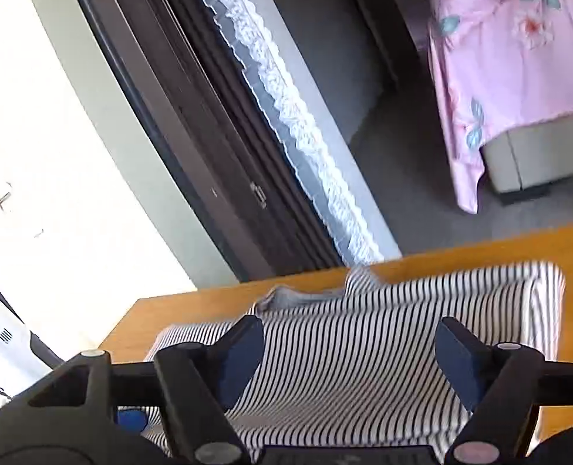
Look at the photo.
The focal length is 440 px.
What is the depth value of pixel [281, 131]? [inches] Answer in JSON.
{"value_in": 31.9}

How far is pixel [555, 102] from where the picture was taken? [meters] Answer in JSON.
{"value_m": 0.892}

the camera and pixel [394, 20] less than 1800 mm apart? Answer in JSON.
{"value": false}

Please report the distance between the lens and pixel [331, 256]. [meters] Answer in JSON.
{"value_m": 0.881}

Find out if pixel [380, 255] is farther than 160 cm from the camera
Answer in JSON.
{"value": false}

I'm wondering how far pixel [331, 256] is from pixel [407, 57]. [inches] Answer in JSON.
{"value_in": 106.6}

